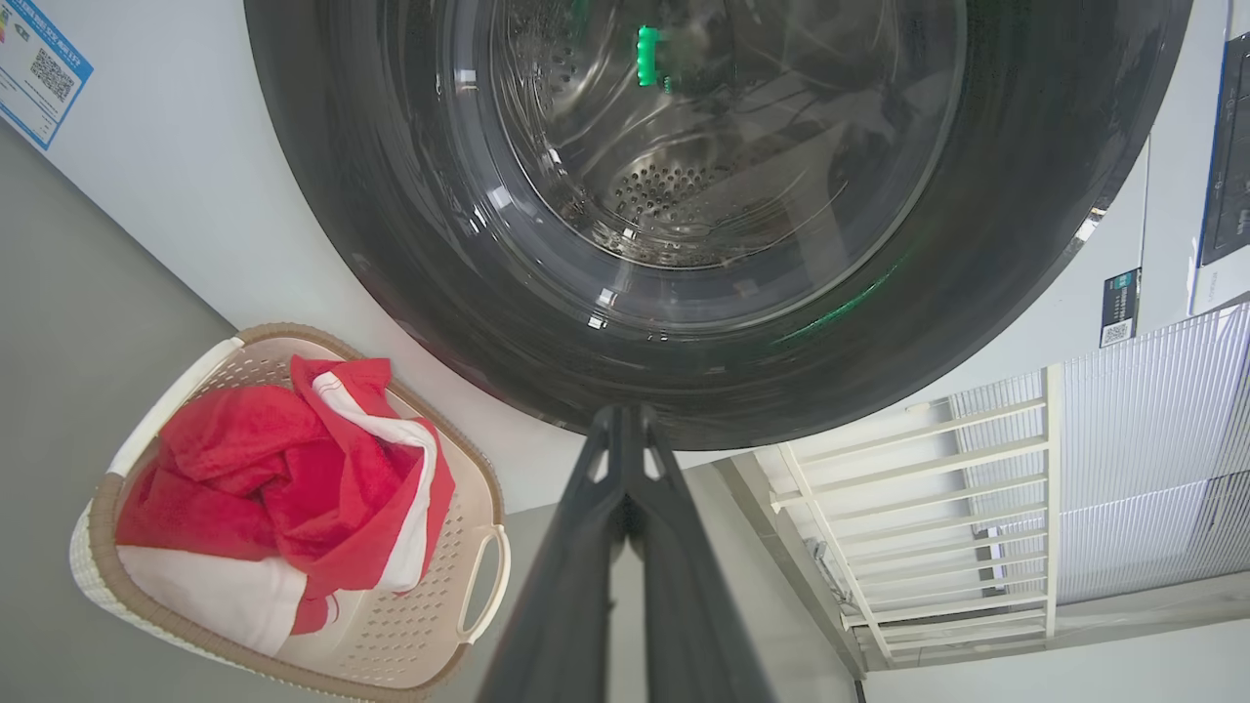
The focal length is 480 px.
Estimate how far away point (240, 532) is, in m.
0.31
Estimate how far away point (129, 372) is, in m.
0.36
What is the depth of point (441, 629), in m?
0.40
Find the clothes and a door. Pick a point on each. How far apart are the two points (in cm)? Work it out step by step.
Clothes: pixel (265, 477), depth ≈ 33.0 cm
Door: pixel (411, 254), depth ≈ 31.3 cm
Gap across the image ≈ 19.1 cm
Depth gap = 33.0 - 31.3 = 1.7 cm
Total distance = √(gap across the image² + depth gap²) = √(19.1² + 1.7²) = 19.2 cm
